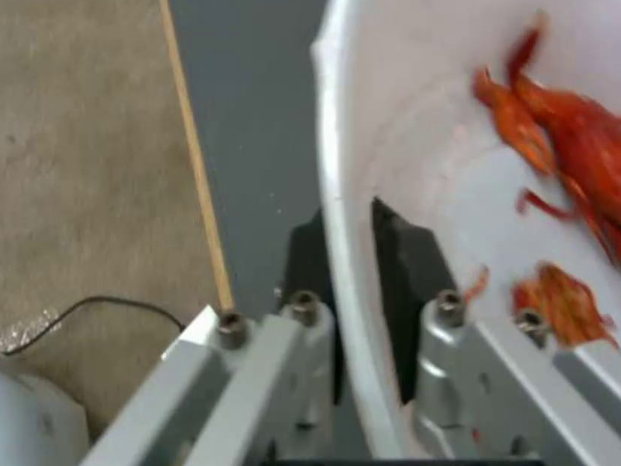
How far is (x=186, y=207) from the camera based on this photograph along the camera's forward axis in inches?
37.76

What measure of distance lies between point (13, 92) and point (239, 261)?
3.977 feet

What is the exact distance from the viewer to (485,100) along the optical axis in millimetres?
182

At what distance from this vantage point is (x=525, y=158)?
183mm

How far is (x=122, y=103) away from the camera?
103.9 cm

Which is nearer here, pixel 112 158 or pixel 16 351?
pixel 16 351

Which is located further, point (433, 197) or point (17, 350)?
point (17, 350)

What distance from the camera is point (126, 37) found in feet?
3.61

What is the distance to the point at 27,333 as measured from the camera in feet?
2.83

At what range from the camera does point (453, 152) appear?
7.03 inches

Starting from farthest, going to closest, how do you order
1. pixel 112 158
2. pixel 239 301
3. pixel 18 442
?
pixel 112 158, pixel 18 442, pixel 239 301

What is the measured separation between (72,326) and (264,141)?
89.2 centimetres

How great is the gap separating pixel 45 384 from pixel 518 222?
881mm

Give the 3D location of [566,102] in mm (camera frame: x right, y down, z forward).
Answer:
(128, -49, 174)

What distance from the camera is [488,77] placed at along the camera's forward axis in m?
0.18

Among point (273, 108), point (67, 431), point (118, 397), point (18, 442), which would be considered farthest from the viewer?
point (118, 397)

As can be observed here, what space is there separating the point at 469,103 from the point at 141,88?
1076mm

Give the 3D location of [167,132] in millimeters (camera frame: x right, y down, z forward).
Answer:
(-396, -210, 1019)

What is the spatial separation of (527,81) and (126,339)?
911 millimetres

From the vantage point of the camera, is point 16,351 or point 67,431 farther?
point 16,351

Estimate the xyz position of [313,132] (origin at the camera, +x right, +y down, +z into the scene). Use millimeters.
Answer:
(1, -40, 189)

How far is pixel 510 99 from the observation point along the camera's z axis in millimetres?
181
